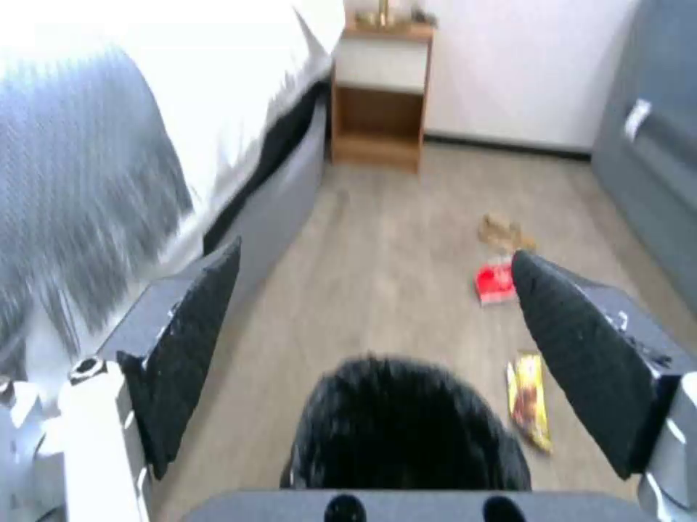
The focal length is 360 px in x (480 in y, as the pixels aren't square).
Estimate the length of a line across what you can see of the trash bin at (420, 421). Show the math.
Physical size: about 24.1 cm
Edge pixels: (298, 421), (501, 422)
Size in pixels = sqrt((501 - 298)^2 + (422 - 421)^2) = 203 px
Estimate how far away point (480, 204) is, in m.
1.401
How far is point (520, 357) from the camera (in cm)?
87.1
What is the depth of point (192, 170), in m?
0.534
